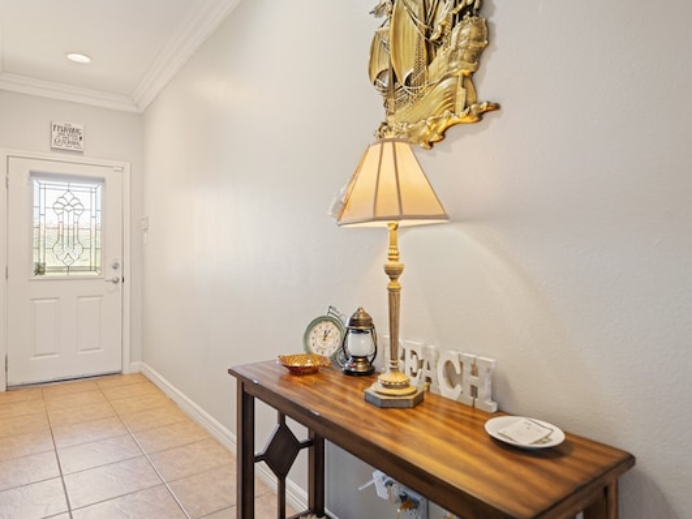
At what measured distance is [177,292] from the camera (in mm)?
3448

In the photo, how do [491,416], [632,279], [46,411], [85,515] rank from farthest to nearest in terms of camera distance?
[46,411], [85,515], [491,416], [632,279]

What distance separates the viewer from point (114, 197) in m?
4.24

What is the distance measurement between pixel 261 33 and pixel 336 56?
77 cm

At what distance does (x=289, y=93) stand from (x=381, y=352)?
4.17 ft

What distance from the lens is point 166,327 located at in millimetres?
3698

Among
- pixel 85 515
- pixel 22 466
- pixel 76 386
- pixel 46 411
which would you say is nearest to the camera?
pixel 85 515

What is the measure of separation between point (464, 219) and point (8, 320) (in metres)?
4.09

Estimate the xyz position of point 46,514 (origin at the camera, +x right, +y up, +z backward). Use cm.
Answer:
(-129, -110, -198)

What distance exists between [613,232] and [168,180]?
340cm

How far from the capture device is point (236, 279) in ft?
8.47

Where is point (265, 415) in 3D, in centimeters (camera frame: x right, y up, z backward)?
(-40, -77, -225)

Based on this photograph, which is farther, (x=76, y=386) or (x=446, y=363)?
(x=76, y=386)

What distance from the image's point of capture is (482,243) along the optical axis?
4.09ft

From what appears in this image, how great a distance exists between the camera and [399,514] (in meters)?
1.48

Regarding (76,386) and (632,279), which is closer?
(632,279)

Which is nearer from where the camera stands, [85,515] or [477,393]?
[477,393]

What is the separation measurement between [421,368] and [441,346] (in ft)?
0.30

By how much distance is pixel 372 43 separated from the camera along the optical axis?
1599mm

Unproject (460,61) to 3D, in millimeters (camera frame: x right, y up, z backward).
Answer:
(319, 548, -1260)

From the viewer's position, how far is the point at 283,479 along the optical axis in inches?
70.0

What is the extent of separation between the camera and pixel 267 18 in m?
2.30

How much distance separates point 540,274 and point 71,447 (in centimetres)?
278
